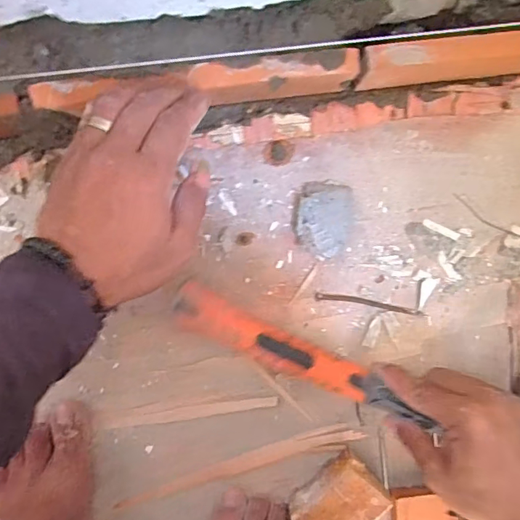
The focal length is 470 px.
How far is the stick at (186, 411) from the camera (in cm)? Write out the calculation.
Edges: (94, 421), (278, 402)
Real span ≈ 16.0 cm
Apparent span = √((278 - 94)² + (421 - 402)²) = 185 px
Depth = focal length × real span / apparent span = 470 × 16.0 / 185 = 40.6 cm
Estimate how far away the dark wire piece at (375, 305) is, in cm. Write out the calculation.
Edges: (313, 294), (421, 312)
Real span ≈ 9.7 cm
Apparent span = √((421 - 313)² + (312 - 294)²) = 109 px
Depth = focal length × real span / apparent span = 470 × 9.7 / 109 = 41.8 cm
